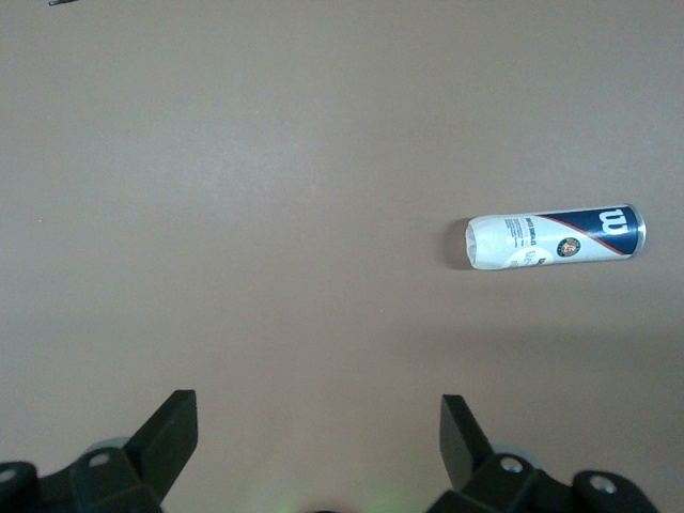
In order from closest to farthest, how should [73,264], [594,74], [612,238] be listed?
[612,238], [594,74], [73,264]

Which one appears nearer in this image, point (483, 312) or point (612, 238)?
point (612, 238)

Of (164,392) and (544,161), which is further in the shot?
(164,392)

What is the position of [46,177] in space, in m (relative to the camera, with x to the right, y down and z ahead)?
(-0.468, -0.130, 0.642)

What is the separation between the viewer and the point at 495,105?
1.939ft

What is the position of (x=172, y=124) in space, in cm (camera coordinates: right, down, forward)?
(-26.1, -20.6, 62.1)

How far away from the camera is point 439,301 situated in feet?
2.051

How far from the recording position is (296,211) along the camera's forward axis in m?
0.623

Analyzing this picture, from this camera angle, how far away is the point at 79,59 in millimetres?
621

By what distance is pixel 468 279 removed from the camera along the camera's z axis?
2.032 ft

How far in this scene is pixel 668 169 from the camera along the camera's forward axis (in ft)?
1.930

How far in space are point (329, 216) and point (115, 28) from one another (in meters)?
0.425

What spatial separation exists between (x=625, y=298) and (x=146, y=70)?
0.792m

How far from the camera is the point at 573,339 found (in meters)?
0.620

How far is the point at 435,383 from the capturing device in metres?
0.639

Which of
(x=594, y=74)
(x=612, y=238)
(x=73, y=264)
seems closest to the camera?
(x=612, y=238)

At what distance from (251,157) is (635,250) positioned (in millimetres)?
546

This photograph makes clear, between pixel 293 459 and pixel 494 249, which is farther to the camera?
pixel 293 459

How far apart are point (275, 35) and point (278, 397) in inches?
21.52

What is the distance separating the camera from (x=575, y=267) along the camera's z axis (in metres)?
0.610

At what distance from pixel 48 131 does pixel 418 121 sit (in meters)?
0.566

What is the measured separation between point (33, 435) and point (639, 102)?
1077 millimetres

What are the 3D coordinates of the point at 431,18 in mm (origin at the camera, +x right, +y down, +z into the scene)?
(122, -344, 583)
